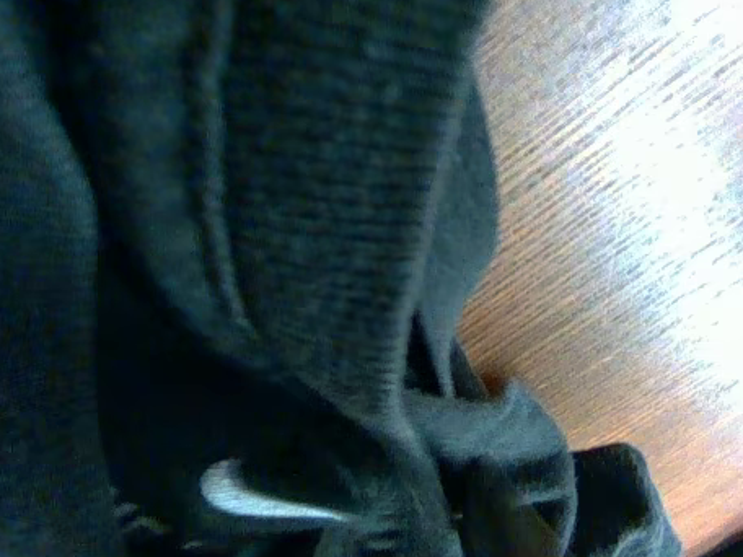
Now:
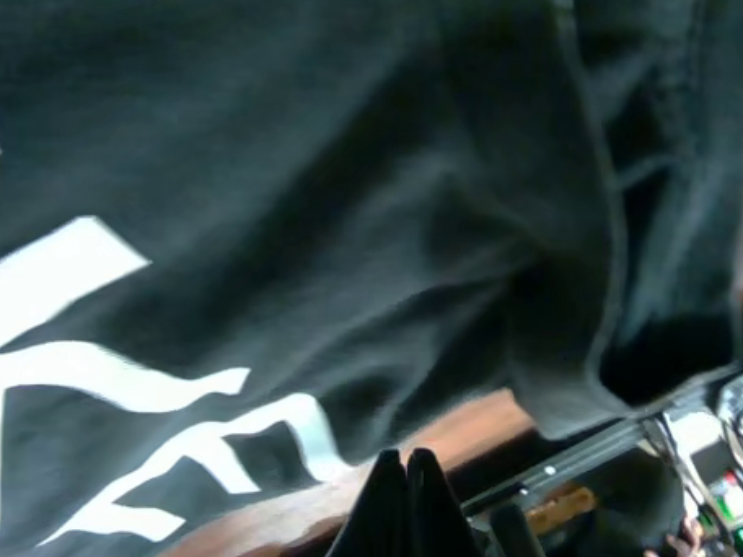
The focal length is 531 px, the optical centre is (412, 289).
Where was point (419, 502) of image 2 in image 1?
on the gripper
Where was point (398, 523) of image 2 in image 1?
on the gripper
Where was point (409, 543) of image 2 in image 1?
on the gripper
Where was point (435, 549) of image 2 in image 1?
on the gripper
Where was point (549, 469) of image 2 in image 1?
out of view
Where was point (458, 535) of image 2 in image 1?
on the gripper
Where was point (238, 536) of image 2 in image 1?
out of view
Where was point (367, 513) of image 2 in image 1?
on the gripper
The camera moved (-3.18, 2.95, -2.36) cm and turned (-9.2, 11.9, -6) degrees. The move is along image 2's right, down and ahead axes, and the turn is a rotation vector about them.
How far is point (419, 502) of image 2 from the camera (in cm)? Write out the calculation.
In image 1: it moves with the camera, so can't triangulate
Depth ≈ 7.2 cm
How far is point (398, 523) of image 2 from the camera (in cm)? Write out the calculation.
In image 1: it moves with the camera, so can't triangulate
Depth ≈ 6.7 cm
